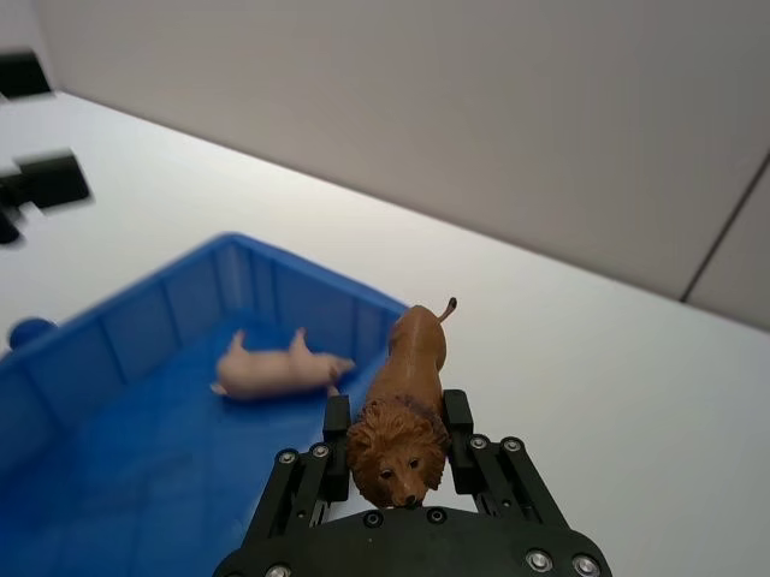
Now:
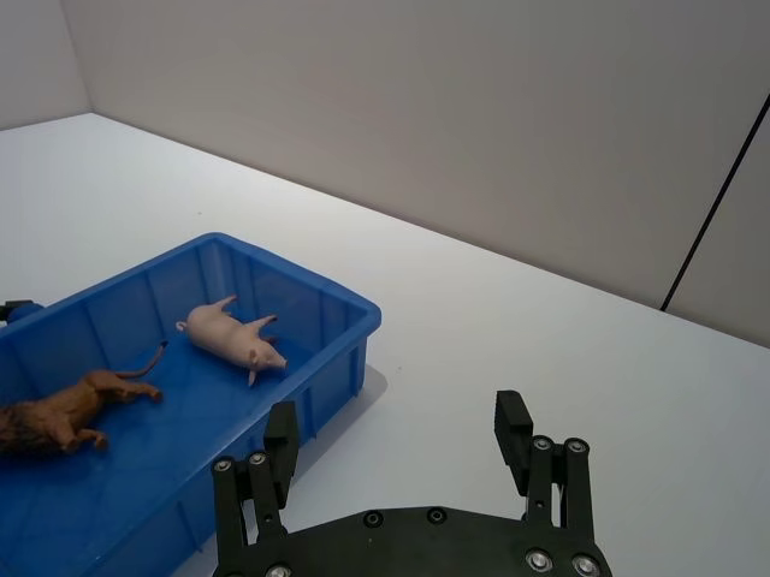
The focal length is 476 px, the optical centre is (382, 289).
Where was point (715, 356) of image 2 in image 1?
[738, 349]
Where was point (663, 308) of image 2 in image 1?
[684, 299]
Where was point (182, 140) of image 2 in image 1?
[167, 124]
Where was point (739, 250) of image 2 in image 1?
[764, 244]
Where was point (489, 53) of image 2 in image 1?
[512, 38]
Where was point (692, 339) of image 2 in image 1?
[714, 332]
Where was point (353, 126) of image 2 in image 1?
[359, 113]
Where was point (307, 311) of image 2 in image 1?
[338, 319]
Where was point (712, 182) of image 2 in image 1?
[742, 175]
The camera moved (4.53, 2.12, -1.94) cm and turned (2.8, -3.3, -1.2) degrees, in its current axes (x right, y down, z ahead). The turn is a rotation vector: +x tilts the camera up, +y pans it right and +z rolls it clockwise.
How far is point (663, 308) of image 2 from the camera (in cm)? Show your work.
Match in image 1: (684, 299)
Lens distortion: small
Corrected for the turn = (684, 299) rotated by (-2.8, 3.3, 1.2) degrees = (724, 330)
Parallax in x = 724 − 663 = 61 px
Pixels from centre = 724 − 382 = 342 px
Depth = (focal length × move right − pixels from centre × move ahead) ÷ parallax = (476 × 4.53 − 342 × (-1.94)) ÷ 61 = (2156.28 − (-663.48)) ÷ 61 = 2819.76 ÷ 61 = 46.2 cm
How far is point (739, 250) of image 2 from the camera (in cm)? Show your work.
Match in image 1: (764, 244)
Lens distortion: small
Corrected for the turn = (764, 244) rotated by (-2.8, 3.3, 1.2) degrees = (811, 274)
Parallax in x = 811 − 739 = 72 px
Pixels from centre = 811 − 382 = 429 px
Depth = (focal length × move right − pixels from centre × move ahead) ÷ parallax = (476 × 4.53 − 429 × (-1.94)) ÷ 72 = (2156.28 − (-832.26)) ÷ 72 = 2988.54 ÷ 72 = 41.5 cm
